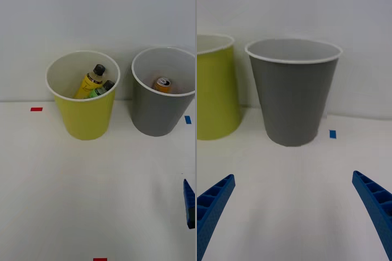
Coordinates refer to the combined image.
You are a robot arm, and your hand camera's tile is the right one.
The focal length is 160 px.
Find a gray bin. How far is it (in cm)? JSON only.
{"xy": [294, 97], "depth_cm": 32.4}
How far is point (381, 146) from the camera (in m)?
0.44
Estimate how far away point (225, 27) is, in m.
0.41
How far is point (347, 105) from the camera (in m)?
0.53
